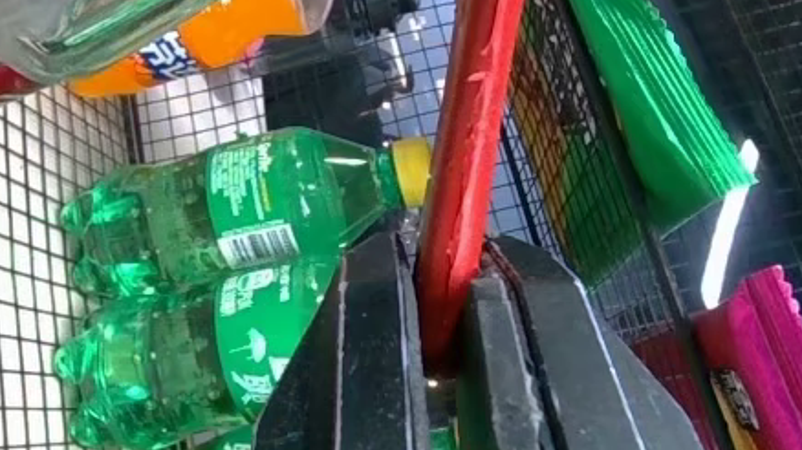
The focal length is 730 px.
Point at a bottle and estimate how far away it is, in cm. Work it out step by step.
Position in the image: (167, 366)
Edge pixels: (190, 292), (219, 426)
Span in pixels = sqrt((219 - 190)^2 + (426 - 292)^2) = 137 px
Actual span ≈ 5.5 cm
Distance = focal length * actual span / span in pixels = 730 * 5.5 / 137 = 29.3 cm
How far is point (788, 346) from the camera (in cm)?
16.0
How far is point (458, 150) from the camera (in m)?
0.08
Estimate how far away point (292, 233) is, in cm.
30.8
